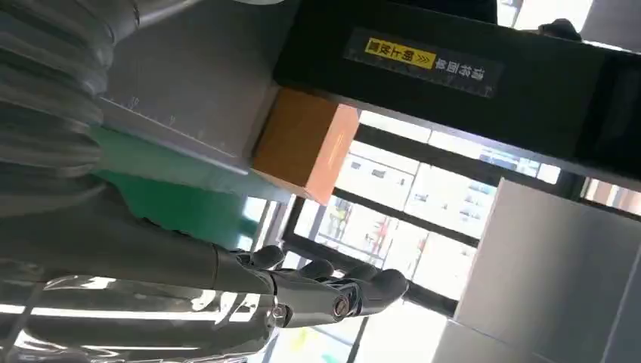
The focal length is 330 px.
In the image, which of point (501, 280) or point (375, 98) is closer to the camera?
point (375, 98)

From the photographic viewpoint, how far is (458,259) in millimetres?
2111

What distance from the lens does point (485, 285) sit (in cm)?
180.9

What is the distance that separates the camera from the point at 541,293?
176.5 centimetres

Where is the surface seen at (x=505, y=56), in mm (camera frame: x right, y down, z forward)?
(220, -152, 386)

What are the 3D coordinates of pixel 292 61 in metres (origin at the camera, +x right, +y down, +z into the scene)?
(-0.041, -0.172, 0.459)

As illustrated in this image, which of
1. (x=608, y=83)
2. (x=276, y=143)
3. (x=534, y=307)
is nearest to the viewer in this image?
(x=608, y=83)

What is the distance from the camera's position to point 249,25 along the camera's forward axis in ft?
1.26

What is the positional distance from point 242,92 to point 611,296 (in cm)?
221.9

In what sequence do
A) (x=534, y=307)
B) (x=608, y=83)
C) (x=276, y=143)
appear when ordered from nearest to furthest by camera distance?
(x=608, y=83) < (x=276, y=143) < (x=534, y=307)

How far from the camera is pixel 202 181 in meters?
0.44

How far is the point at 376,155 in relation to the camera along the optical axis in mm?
2291

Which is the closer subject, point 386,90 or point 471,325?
point 386,90

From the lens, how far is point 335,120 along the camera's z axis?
523mm

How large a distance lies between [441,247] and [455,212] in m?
0.25

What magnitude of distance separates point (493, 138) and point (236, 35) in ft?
1.05

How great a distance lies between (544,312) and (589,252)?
41.0 centimetres

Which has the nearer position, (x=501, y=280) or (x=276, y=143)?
(x=276, y=143)

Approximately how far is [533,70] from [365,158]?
192.4 cm

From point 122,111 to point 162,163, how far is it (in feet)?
0.33

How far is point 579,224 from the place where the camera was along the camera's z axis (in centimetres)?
179.2

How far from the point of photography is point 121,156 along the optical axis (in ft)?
0.98

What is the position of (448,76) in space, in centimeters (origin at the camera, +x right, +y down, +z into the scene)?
(15.7, -13.3, 40.2)
